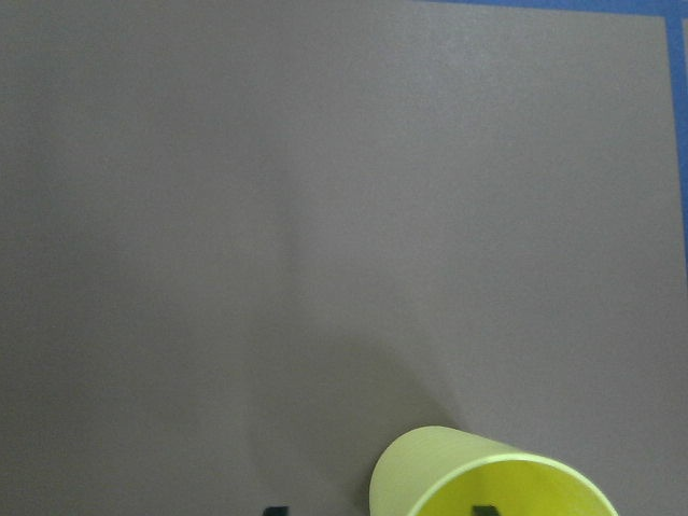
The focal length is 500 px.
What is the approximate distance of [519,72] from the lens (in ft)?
0.827

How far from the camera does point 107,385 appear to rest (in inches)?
8.47

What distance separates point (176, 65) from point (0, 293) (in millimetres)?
126

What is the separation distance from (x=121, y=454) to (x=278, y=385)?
73 millimetres

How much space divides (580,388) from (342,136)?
0.166 meters

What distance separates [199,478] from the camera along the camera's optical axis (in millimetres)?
218

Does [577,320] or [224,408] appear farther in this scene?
[577,320]

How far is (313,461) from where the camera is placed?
224mm

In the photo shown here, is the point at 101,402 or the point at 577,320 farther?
the point at 577,320

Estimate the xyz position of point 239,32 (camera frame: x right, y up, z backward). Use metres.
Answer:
(-0.049, 0.106, -0.237)

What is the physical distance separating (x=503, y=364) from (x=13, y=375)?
217mm

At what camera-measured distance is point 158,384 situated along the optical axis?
21.8 centimetres

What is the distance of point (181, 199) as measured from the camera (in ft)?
0.742

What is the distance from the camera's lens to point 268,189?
23.2 centimetres

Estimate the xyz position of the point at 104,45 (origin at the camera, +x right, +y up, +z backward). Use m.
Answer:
(-0.109, 0.097, -0.228)

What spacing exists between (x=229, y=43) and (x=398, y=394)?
18.2cm

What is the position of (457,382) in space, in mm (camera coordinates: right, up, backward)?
(53, -58, -234)

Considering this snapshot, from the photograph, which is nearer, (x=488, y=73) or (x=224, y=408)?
(x=224, y=408)

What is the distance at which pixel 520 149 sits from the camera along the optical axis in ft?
0.815

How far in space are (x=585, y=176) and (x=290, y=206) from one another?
148mm

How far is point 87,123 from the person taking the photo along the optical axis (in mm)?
224
